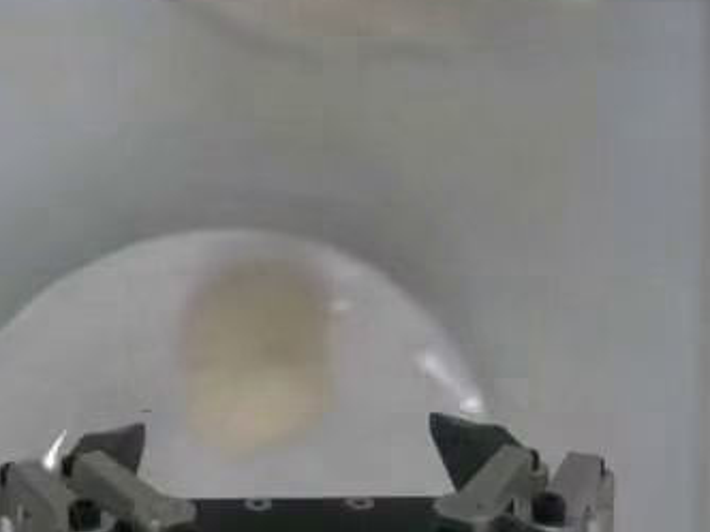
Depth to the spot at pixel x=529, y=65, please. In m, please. 0.470 m
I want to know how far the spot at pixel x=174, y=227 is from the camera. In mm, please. 362 mm
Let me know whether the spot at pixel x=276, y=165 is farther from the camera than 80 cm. no
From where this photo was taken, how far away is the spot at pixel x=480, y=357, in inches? 17.3 in
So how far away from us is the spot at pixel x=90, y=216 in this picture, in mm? 343 mm
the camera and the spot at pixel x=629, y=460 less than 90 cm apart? yes
